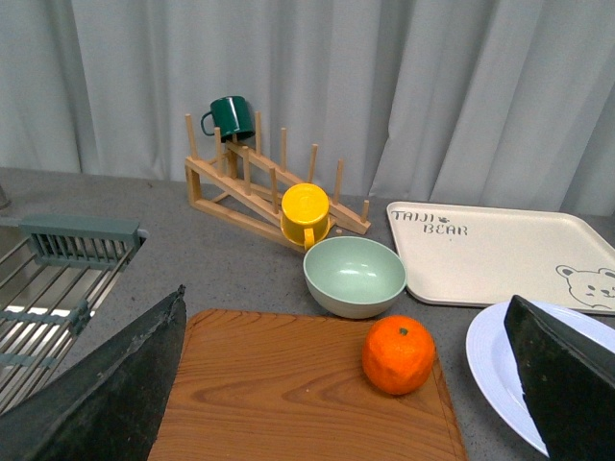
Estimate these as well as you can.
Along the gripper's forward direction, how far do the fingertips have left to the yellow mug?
39.8 cm
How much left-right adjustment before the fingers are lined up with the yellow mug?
left 1.1 cm
